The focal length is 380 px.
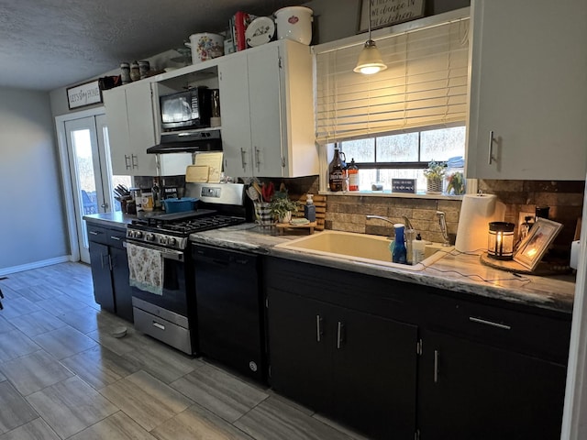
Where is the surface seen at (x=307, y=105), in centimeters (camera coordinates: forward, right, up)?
(249, 9, 75)

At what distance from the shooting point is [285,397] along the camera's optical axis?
2275mm

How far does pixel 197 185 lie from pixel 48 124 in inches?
130

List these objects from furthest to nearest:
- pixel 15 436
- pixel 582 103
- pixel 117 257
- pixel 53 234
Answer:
1. pixel 53 234
2. pixel 117 257
3. pixel 15 436
4. pixel 582 103

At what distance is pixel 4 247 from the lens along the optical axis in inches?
194

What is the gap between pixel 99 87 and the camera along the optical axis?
4.18 meters

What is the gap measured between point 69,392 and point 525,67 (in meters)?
3.03

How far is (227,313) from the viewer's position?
244 cm

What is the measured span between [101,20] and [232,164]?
138cm

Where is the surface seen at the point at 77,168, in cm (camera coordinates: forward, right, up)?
(512, -291, 70)

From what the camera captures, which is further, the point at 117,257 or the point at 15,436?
the point at 117,257

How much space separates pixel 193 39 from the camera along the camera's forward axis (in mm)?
2818

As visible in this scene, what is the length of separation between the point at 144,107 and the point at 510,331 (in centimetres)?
315

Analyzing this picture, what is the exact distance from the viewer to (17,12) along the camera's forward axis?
2506mm

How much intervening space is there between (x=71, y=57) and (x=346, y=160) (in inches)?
113

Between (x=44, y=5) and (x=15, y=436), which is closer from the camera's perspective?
(x=15, y=436)

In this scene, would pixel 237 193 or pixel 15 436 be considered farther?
pixel 237 193

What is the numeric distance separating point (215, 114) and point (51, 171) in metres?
3.65

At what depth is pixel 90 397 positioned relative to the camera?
2359mm

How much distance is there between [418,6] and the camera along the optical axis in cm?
204

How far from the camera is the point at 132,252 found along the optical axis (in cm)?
293

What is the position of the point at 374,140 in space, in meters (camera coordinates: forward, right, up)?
(2.52, 0.54, 0.53)

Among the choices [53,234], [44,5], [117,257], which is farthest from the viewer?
[53,234]
